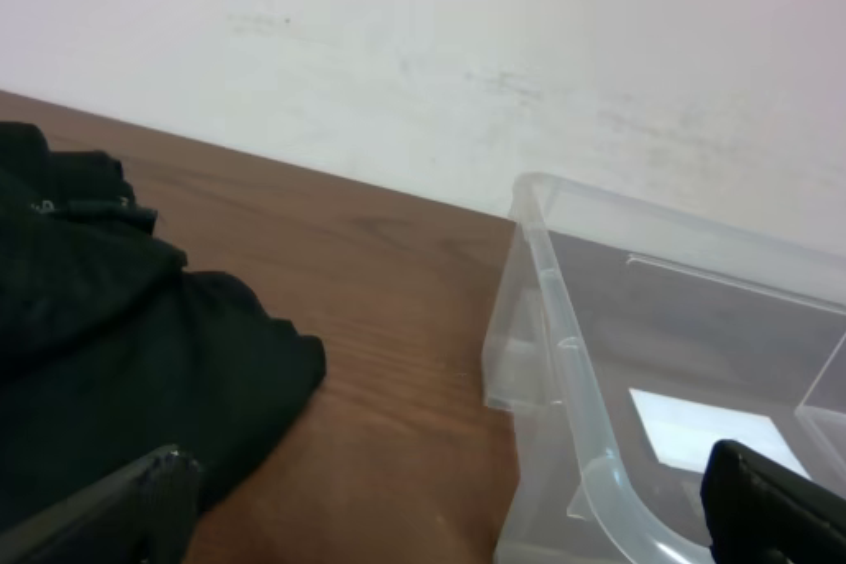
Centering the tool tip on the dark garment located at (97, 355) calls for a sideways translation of sixteen centimetres to the left.
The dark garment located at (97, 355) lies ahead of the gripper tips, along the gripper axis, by fourteen centimetres.
